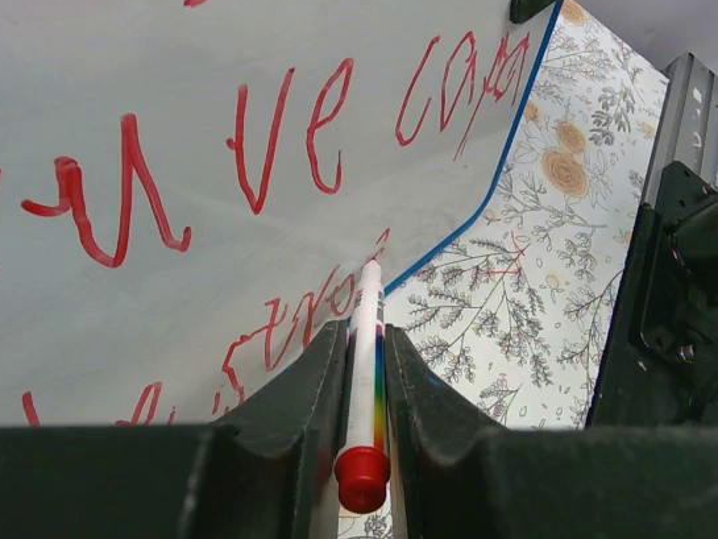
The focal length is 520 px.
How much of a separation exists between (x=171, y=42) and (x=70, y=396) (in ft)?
0.277

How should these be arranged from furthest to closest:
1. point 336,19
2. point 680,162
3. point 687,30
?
1. point 687,30
2. point 680,162
3. point 336,19

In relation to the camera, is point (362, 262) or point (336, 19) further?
point (362, 262)

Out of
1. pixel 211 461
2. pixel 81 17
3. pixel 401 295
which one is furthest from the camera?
pixel 401 295

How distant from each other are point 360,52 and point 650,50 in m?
0.540

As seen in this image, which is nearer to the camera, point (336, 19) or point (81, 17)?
point (81, 17)

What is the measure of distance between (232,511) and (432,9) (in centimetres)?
15.0

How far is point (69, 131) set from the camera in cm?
8.9

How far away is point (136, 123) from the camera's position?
3.86 inches

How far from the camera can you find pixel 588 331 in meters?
0.297

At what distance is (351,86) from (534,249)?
0.204 m

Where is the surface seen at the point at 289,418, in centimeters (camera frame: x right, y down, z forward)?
(-1.1, 2.3, 8.0)

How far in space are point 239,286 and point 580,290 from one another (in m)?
0.231

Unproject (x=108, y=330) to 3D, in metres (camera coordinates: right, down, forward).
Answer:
(-0.058, 0.014, 0.121)

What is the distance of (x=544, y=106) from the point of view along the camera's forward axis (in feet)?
1.261

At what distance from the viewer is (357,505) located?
0.090m

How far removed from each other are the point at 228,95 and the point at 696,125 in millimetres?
511

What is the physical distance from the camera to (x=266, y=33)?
110mm

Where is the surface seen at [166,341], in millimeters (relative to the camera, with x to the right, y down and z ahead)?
(-52, 19, 140)

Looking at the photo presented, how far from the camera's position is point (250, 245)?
14.6 cm

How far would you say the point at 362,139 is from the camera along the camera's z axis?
0.524 feet

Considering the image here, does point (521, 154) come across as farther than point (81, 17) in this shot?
Yes

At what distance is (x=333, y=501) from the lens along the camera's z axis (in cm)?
9.3
